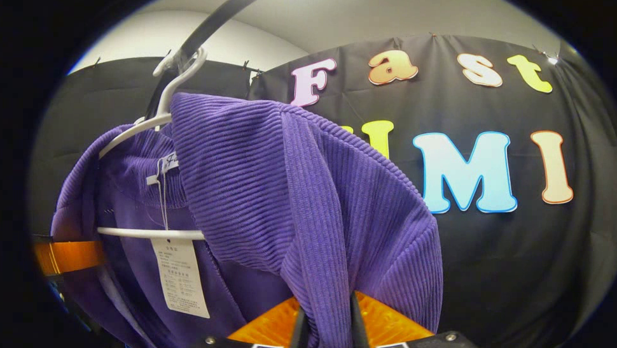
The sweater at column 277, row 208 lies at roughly 11 centimeters from the camera.
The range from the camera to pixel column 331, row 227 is 10 centimeters.
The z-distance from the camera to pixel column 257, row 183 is 11 centimeters.
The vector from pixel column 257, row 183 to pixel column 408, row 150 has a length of 75 centimeters.
